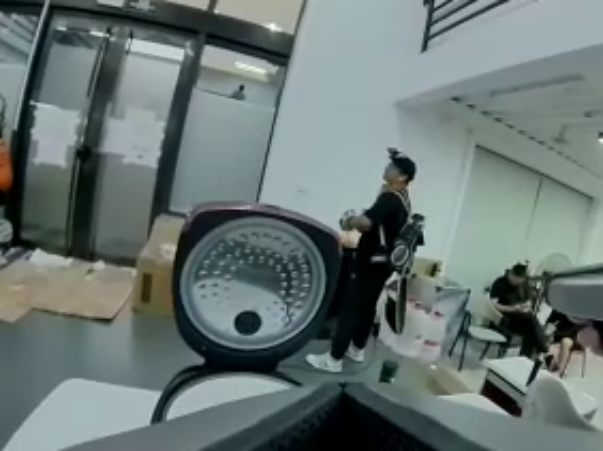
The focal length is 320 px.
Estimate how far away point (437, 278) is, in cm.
370.5
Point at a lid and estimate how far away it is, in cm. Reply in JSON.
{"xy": [255, 283], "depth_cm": 50.2}
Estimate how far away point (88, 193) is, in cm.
269.6
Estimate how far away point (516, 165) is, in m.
4.170
